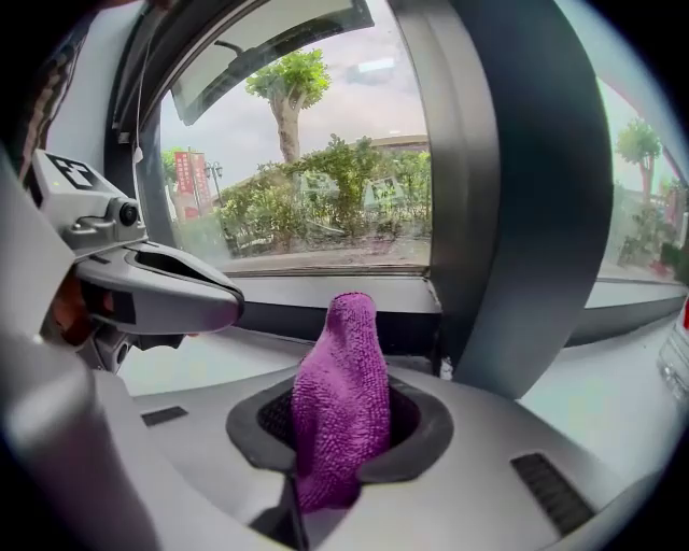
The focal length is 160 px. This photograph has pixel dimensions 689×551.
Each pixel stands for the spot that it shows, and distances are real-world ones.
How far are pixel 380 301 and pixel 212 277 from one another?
0.430 feet

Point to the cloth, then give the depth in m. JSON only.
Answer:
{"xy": [346, 366], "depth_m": 0.076}

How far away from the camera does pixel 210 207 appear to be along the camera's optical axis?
25.8cm

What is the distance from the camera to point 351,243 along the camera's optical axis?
207 millimetres

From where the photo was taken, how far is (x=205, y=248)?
30.7 centimetres

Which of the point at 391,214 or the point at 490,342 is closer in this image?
the point at 490,342

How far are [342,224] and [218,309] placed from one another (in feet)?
0.546

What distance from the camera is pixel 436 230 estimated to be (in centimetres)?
13.4

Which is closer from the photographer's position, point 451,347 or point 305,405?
point 305,405

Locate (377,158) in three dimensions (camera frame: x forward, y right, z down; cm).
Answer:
(16.0, 3.7, -14.2)

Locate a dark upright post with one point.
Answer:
(518, 194)

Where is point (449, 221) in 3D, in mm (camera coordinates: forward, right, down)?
(97, 72, -41)

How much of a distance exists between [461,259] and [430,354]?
0.093 metres

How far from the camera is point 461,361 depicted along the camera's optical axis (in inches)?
2.82

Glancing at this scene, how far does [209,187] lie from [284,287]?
279 mm

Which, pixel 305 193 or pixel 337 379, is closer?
pixel 337 379

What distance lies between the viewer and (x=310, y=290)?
0.588 feet

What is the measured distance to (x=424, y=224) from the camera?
16.9 centimetres

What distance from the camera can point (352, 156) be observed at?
0.543 feet
